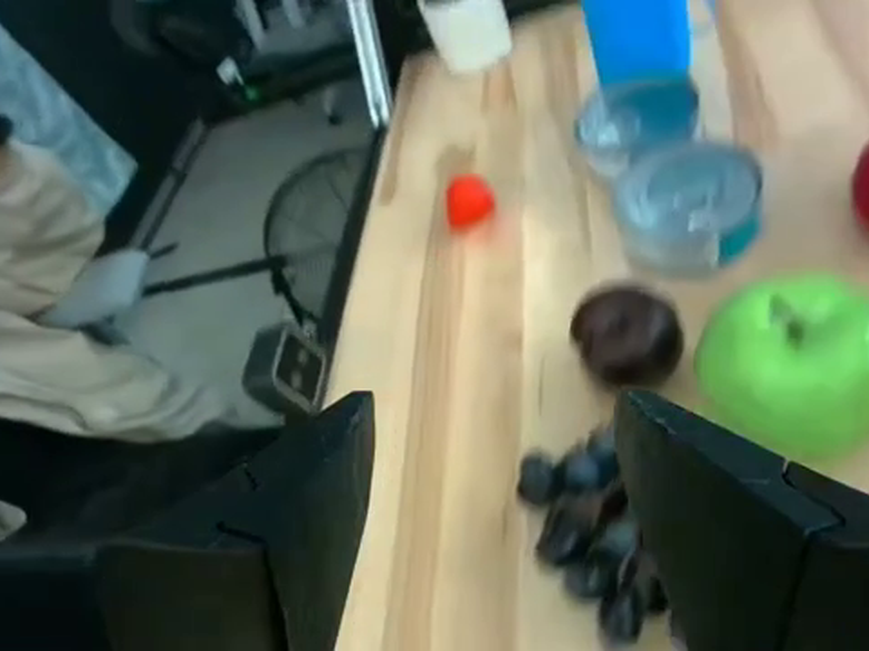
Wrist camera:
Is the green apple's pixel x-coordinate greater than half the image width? Yes.
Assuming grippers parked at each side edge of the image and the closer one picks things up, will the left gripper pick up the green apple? No.
